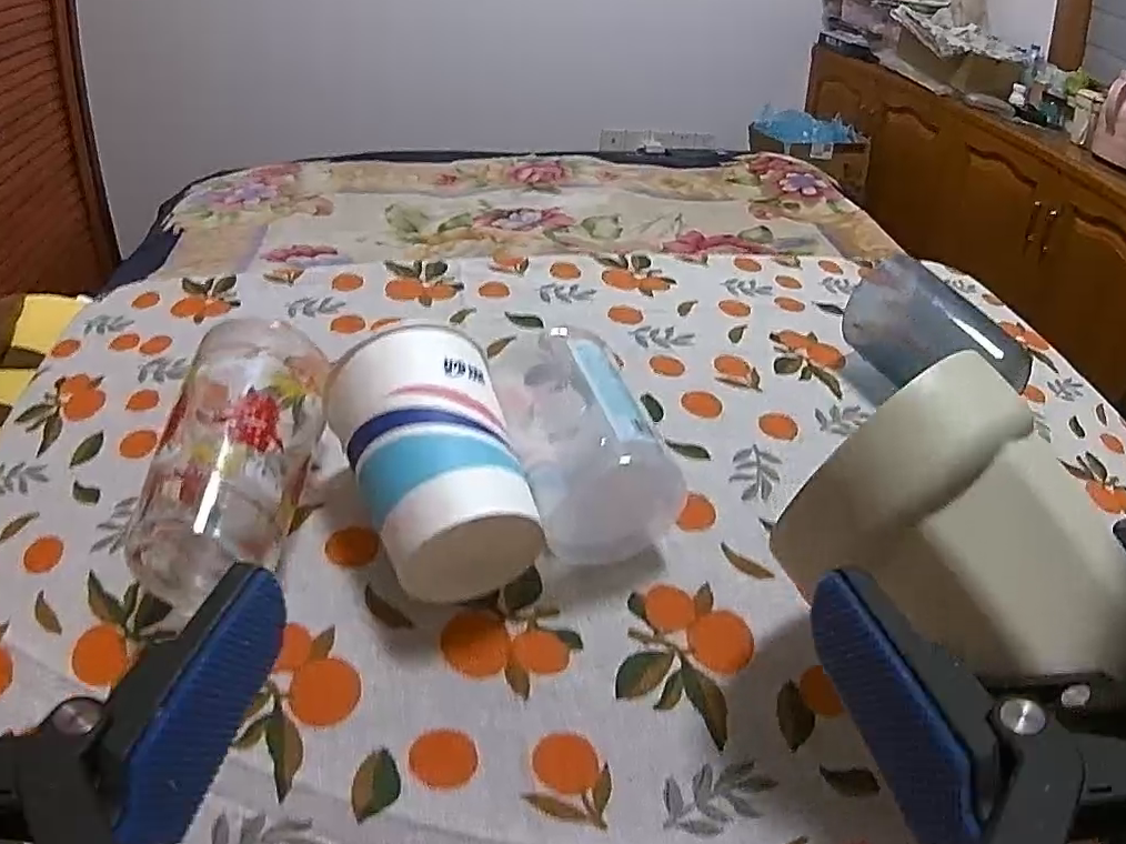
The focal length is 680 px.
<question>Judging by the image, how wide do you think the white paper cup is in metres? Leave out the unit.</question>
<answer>0.054</answer>
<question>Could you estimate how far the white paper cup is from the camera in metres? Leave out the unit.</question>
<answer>0.230</answer>
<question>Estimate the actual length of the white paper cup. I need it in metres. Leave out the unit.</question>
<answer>0.100</answer>
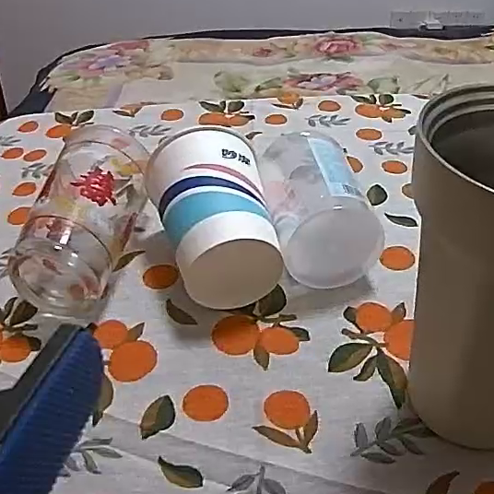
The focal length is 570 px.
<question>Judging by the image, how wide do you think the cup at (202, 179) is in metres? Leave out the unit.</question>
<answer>0.053</answer>
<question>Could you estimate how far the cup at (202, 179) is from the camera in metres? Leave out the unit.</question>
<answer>0.289</answer>
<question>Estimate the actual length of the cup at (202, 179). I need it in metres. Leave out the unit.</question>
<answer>0.102</answer>
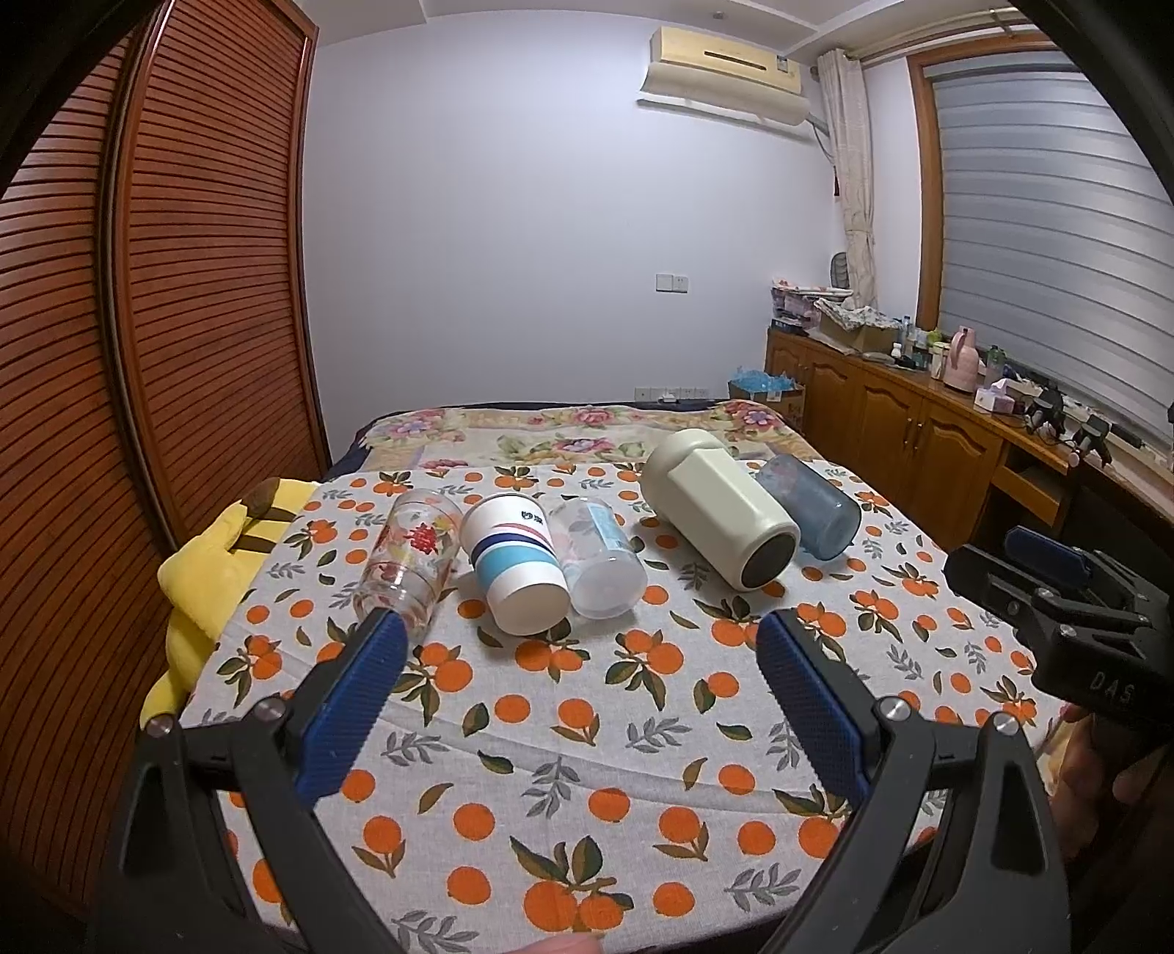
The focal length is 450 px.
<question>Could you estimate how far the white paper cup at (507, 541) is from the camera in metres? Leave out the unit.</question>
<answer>0.293</answer>
